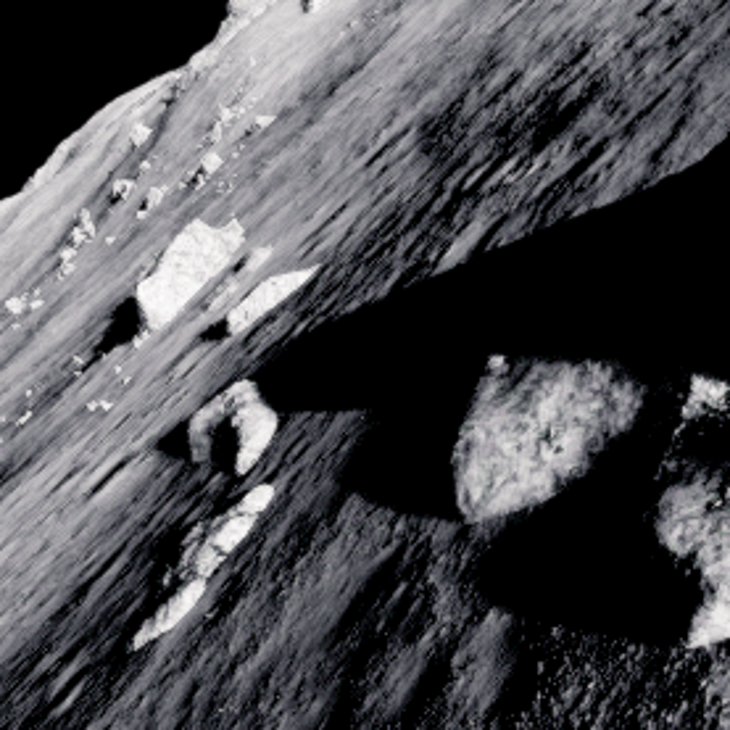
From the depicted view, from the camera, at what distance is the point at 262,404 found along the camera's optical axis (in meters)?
16.9

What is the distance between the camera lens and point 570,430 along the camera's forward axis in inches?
327

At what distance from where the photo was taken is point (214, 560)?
1258 cm

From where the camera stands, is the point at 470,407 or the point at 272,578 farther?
the point at 272,578

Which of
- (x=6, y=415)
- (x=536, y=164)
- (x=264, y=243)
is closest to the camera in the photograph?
(x=536, y=164)

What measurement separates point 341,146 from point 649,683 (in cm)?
3737

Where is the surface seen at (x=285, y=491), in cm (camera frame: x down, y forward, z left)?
(189, 1292, 121)

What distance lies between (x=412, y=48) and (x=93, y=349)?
2591 cm

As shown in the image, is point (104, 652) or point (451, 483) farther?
point (104, 652)

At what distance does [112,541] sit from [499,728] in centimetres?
1261

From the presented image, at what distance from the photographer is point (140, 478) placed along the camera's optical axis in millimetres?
19613

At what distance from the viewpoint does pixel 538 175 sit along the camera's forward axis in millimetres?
17006

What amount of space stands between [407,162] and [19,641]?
18.7 m

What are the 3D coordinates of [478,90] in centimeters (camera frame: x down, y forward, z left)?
(-990, 2986, -405)

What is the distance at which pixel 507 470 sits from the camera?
8.65 metres

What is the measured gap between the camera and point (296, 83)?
258ft

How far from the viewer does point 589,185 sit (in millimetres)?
14348

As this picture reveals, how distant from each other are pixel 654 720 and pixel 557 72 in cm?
2163

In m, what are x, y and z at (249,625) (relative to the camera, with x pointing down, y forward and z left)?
(3.16, 10.46, 1.43)

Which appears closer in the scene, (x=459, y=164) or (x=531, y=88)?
(x=459, y=164)

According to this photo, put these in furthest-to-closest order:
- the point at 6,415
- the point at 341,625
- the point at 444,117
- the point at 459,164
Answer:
the point at 6,415 → the point at 444,117 → the point at 459,164 → the point at 341,625

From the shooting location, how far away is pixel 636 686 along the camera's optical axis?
18.7 feet

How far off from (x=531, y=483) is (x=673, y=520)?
220cm
